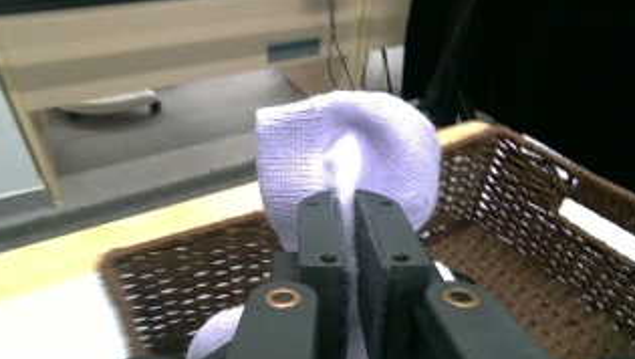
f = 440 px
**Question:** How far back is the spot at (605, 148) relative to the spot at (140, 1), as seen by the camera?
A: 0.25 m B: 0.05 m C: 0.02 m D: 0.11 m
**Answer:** A

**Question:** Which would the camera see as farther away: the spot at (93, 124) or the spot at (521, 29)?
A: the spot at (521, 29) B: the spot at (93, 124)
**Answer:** B

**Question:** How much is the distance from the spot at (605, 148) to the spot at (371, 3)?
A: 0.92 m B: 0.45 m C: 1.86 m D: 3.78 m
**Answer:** A

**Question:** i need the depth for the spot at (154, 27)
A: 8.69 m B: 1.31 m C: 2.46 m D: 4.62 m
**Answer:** B

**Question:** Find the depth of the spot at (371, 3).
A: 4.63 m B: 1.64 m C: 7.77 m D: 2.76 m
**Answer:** B

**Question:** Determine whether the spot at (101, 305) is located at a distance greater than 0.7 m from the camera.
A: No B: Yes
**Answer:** A

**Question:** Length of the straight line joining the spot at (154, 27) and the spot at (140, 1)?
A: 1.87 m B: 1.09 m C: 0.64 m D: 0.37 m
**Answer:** D

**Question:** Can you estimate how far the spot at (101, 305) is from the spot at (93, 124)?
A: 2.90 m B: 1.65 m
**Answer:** B

